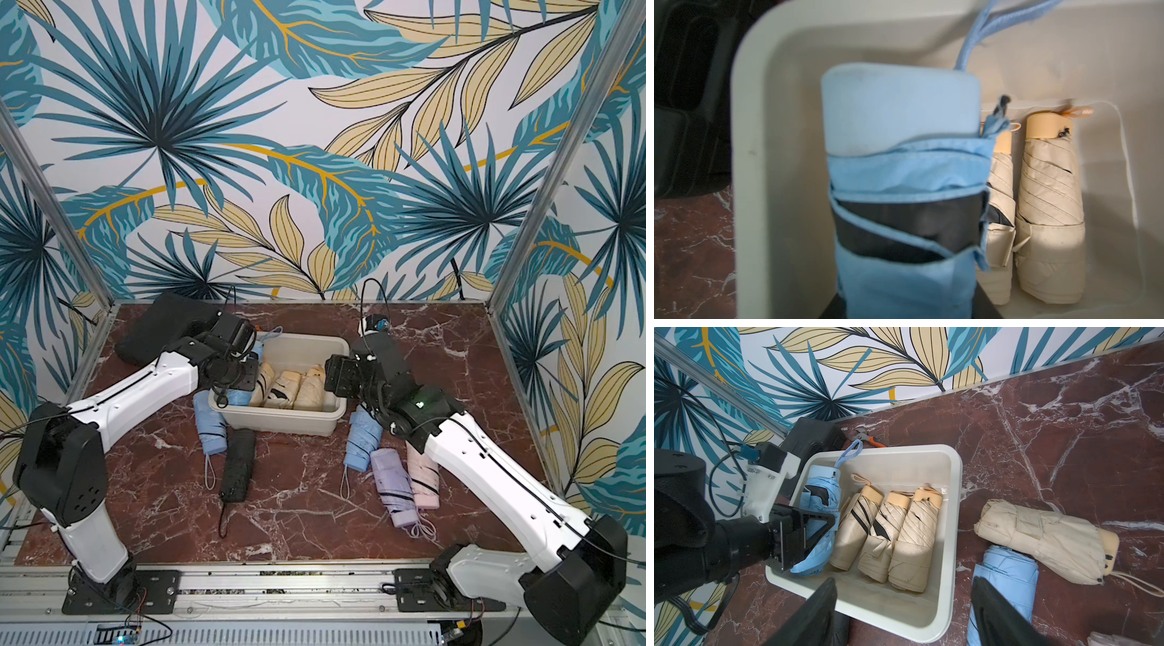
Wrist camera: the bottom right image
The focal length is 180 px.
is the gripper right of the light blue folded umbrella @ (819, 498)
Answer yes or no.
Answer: Yes
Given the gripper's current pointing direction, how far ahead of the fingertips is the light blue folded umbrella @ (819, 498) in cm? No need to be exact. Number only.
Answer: 19
